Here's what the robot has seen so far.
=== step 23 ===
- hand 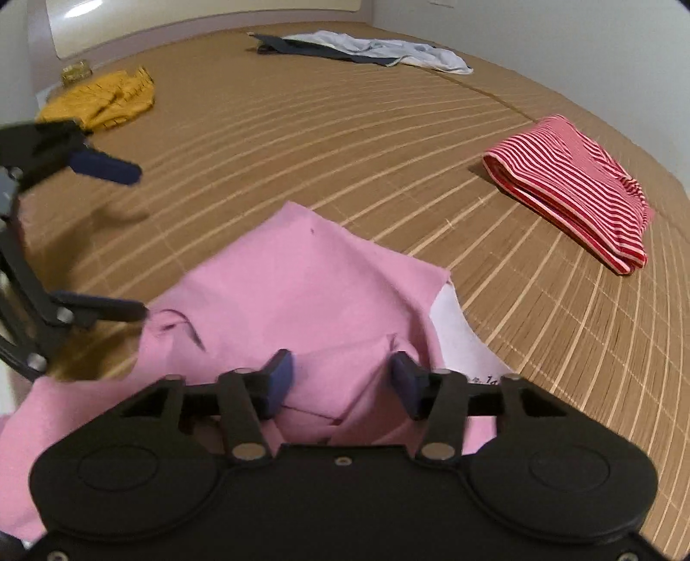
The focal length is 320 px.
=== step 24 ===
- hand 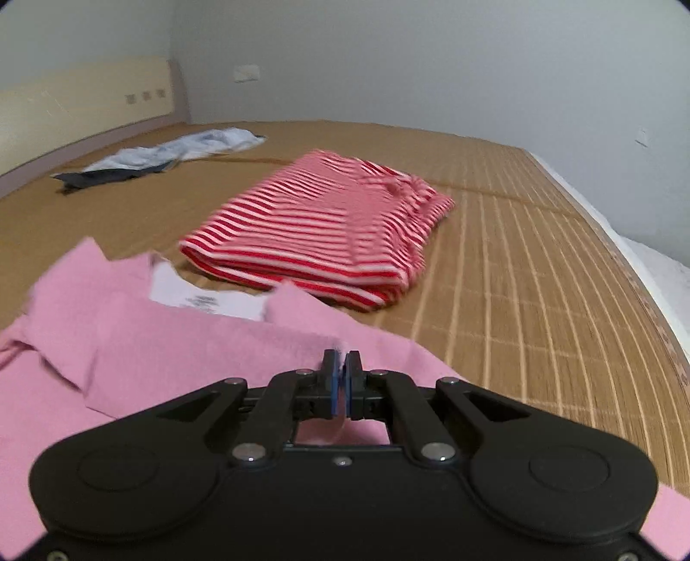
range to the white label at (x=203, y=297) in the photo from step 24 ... 26.2 cm.
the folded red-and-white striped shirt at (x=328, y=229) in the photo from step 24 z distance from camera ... 29.5 cm.
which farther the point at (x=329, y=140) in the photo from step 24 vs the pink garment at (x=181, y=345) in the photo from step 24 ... The point at (x=329, y=140) in the photo from step 24.
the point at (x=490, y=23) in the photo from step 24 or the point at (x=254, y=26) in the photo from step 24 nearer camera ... The point at (x=490, y=23) in the photo from step 24.
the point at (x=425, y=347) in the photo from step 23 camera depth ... 15.6 cm.
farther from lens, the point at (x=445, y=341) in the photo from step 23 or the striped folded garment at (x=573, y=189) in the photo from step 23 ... The striped folded garment at (x=573, y=189) in the photo from step 23.
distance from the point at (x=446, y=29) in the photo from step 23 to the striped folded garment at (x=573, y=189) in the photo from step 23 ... 170.4 cm.
